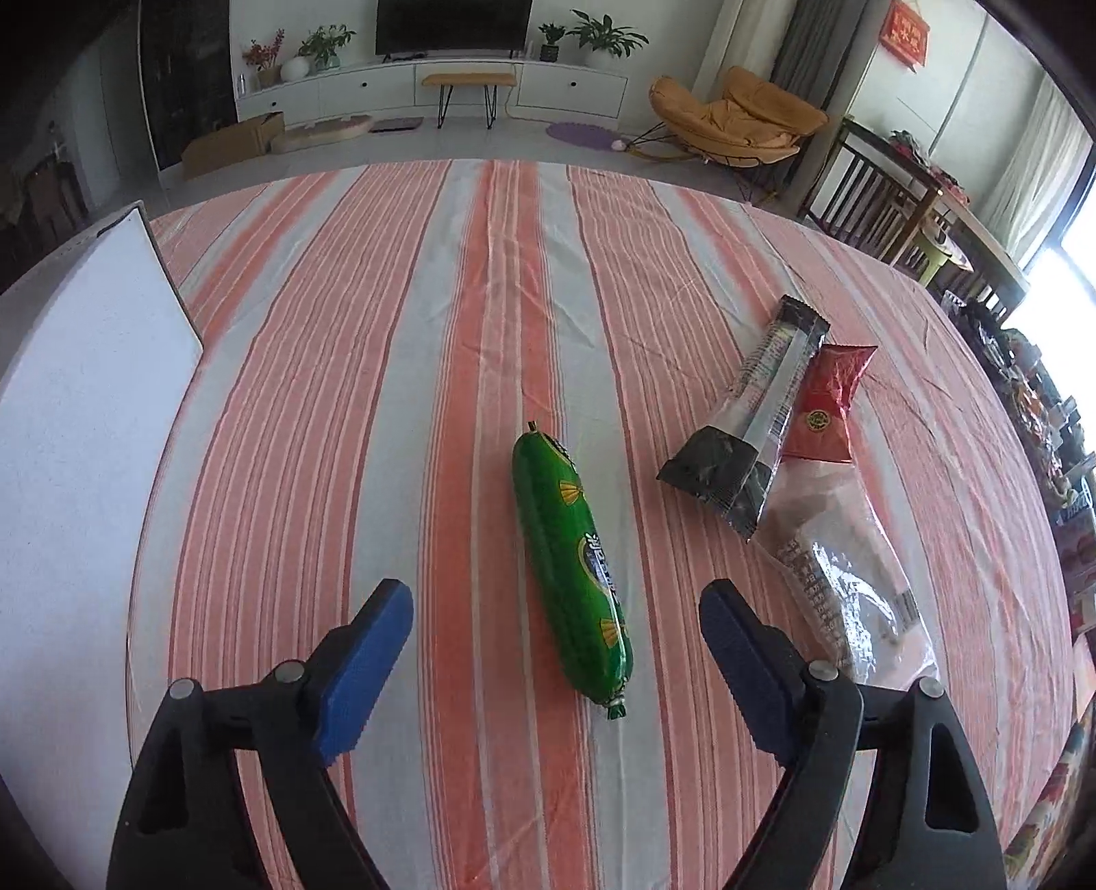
In standard image pixel coordinates, would the check x(the dark packet at pixel 751,425) > x(the green sausage-shaped snack) pass?

yes

Suppose the picture is reflected across a vertical line. Would the green sausage-shaped snack then sit to the right or left of the red packet at pixel 826,404?

right

Would panning the wrist camera slightly left bring the dark packet at pixel 751,425 nearer the image centre?

no

